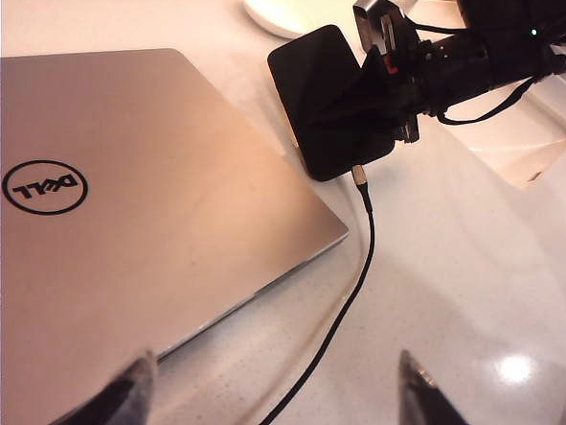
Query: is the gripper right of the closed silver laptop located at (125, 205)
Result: yep
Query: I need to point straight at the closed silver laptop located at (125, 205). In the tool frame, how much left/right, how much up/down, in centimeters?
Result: left by 10cm, down by 5cm
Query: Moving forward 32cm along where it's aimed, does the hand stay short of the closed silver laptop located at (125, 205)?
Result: nope
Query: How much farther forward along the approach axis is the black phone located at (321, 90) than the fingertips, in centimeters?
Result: 32cm
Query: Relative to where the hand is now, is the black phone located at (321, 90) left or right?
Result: right
